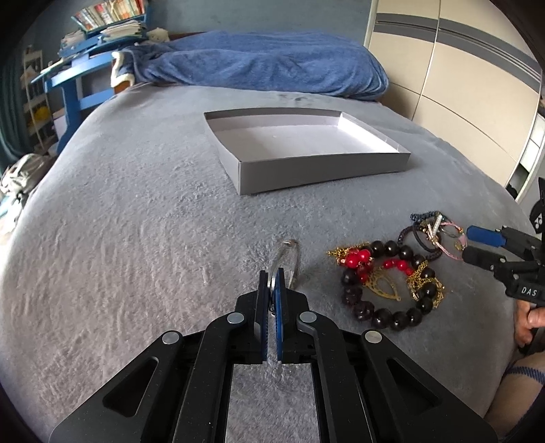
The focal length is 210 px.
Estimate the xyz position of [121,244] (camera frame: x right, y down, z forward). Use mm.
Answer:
(-125, 16, 141)

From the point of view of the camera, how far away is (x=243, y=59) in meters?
0.720

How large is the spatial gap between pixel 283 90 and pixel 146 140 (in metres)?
0.760

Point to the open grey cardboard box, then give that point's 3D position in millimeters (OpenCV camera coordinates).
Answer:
(320, 170), at (51, -59, 215)

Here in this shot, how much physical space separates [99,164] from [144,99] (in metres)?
0.446

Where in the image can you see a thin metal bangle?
(290, 260)

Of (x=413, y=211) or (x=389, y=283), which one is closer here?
(x=389, y=283)

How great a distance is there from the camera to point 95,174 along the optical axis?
0.640 ft

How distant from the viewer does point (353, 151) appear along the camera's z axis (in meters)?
0.317

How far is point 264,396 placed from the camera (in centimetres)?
8.4

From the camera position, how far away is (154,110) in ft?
1.343

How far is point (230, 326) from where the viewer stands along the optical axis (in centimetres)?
7.1

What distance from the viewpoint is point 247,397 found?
0.271 feet

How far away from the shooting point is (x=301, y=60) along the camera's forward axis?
2.655ft

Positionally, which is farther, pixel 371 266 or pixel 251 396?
pixel 371 266

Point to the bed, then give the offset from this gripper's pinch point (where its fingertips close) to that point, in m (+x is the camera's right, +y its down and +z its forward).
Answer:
[119,238], offset (-0.131, -0.023, 0.014)

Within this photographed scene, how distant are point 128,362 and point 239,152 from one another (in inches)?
10.20

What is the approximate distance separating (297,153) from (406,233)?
0.180 meters

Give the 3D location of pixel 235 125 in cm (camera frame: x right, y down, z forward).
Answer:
(-6.2, -16.7, 32.1)

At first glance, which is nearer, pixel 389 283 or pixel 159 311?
pixel 159 311
